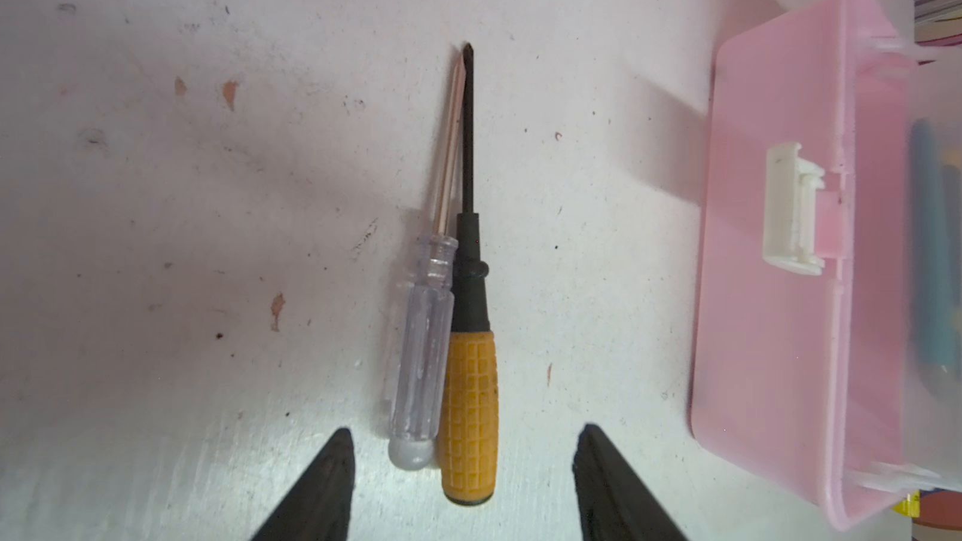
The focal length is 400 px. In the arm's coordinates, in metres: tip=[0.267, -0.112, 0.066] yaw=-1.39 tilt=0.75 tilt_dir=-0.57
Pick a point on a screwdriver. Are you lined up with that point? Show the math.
Screwdriver: pixel (413, 424)
Going straight down, the gripper lands at: (370, 386)
Error right in the picture ≈ 0.009 m
Error up in the picture ≈ -0.008 m
Picture right, in the arm's axes = (cos(yaw), sin(yaw)) = (cos(-1.39), sin(-1.39)) = (0.180, -0.984)
Picture up, in the arm's axes = (-sin(yaw), cos(yaw)) = (0.984, 0.180)
Move = error right × picture right + error up × picture up = 0.009 × (0.180, -0.984) + (-0.008) × (0.984, 0.180) = (-0.006, -0.010) m
Goal = tip + move = (0.267, -0.112) + (-0.006, -0.010) = (0.261, -0.122) m
Length of the move = √((-0.006)² + (-0.010)²) = 0.012 m
Lined up (within 0.02 m)? 0.012 < 0.02, so yes
